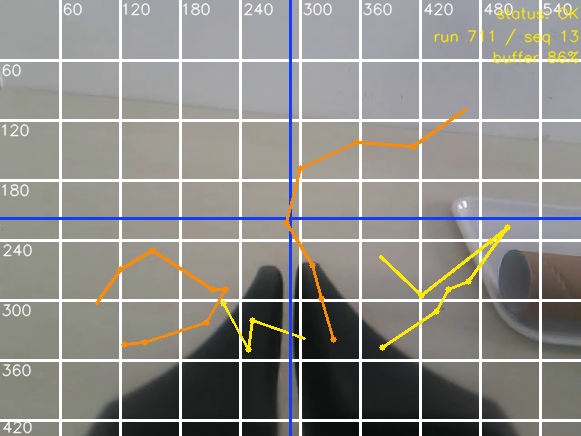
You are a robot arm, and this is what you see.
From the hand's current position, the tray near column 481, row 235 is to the right.
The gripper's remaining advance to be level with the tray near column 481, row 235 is 0.313 m.
